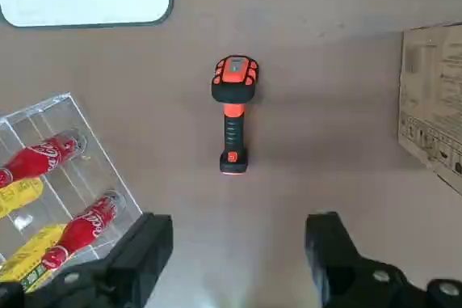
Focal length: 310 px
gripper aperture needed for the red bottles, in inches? approx. 2.0 inches
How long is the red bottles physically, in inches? approx. 6.9 inches
